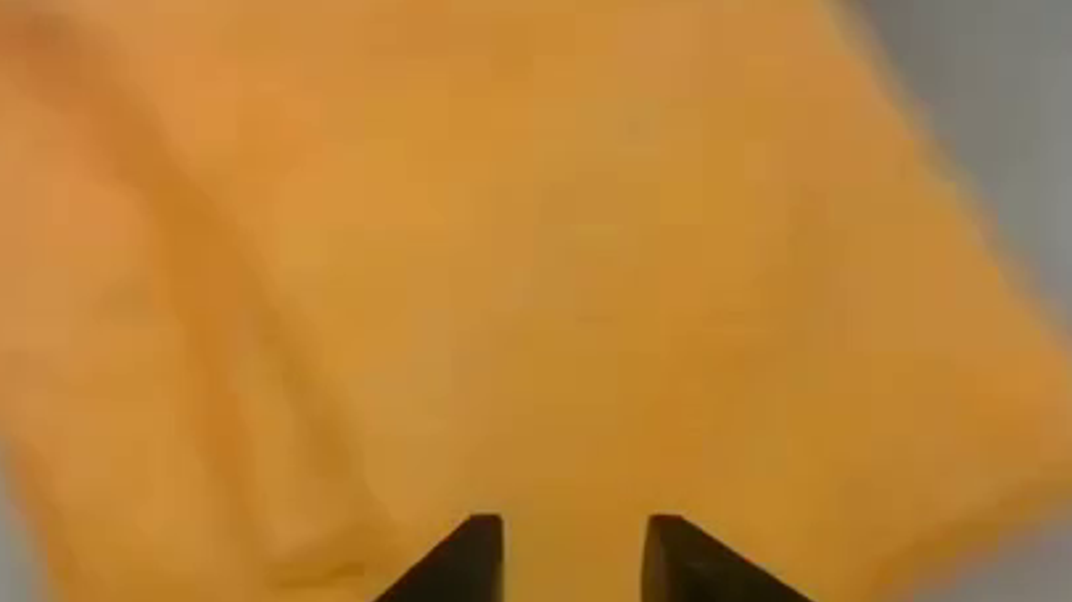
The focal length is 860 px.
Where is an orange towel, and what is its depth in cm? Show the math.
Location: (429, 231)
Endpoints: (6, 467), (884, 82)
Apparent span = sqrt((884 - 6)^2 + (467 - 82)^2) = 959 px
Actual span ≈ 17.2 cm
Depth = focal length * actual span / apparent span = 860 * 17.2 / 959 = 15.4 cm
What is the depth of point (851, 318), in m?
0.147
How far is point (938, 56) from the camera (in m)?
0.153
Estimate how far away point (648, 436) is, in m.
0.145
